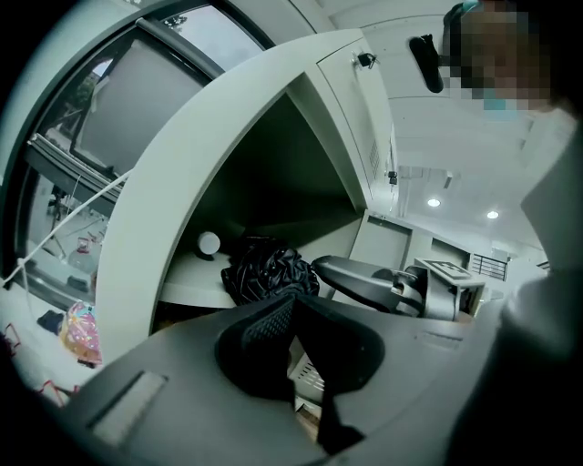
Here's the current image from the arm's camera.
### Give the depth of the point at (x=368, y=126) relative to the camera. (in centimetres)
Roughly 18.4 cm from the viewpoint.

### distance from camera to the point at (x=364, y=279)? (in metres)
Estimated at 0.101 m.

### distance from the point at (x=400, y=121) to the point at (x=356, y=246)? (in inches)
66.6 in or so.

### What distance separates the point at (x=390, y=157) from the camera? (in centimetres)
I'd estimate 35.6 cm.

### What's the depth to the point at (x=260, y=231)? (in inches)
Depth: 16.8 in.

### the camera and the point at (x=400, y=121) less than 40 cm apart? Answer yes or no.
No.

